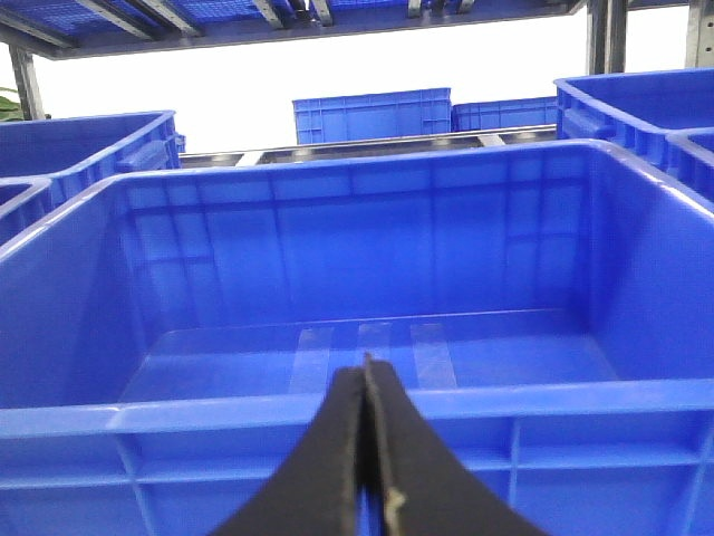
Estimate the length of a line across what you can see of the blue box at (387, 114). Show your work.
Real size ≈ 41.6 cm
Opposite edges: (296, 122), (449, 110)
Size in the image = √((449 - 296)² + (122 - 110)²) = 153 px
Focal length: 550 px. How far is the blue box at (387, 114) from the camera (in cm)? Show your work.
Depth = focal length · real size / size in the image = 550 · 41.6 / 153 = 149.5 cm
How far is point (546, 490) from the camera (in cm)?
20.4
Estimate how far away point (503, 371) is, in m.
0.448
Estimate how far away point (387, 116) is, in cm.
148.9
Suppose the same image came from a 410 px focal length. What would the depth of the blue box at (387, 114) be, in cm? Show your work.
Depth = focal length · real size / size in the image = 410 · 41.6 / 153 = 111.5 cm
